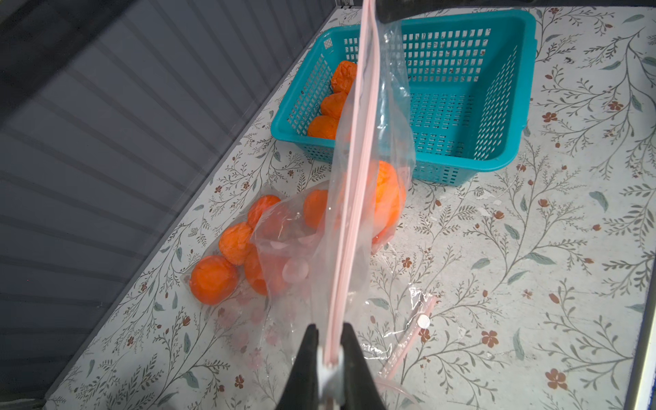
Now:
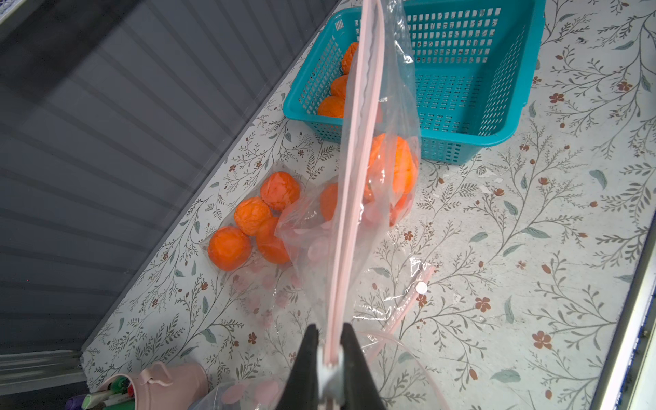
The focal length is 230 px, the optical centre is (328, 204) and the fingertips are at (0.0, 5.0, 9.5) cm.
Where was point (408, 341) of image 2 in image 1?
[411, 383]
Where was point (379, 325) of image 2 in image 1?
[379, 364]
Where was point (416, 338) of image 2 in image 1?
[420, 379]
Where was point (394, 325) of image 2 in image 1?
[396, 364]
